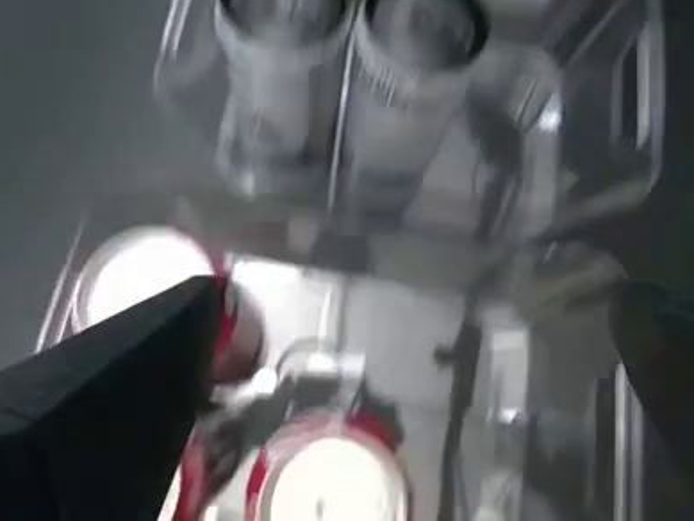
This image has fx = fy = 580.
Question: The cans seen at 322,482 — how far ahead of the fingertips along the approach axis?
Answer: 68 mm.

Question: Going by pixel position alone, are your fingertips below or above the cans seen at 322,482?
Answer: Above.

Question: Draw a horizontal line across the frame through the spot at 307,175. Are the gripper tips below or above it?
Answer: Below.

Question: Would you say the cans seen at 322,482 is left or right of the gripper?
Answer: Left.

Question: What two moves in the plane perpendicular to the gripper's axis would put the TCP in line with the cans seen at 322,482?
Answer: Left by 28 mm, down by 113 mm.

